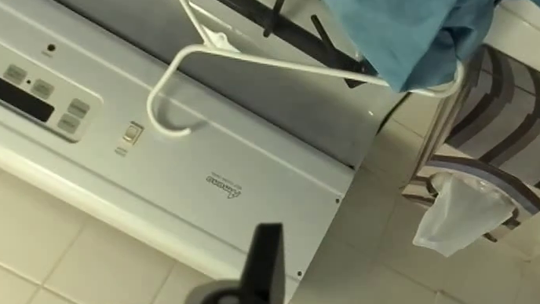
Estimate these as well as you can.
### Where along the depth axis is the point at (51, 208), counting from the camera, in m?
0.689 metres

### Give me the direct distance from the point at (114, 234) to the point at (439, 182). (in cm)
38.7 centimetres

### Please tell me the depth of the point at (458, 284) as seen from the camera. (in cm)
77.3 centimetres

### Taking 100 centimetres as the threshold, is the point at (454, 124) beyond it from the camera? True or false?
false

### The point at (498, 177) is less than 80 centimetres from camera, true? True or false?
true

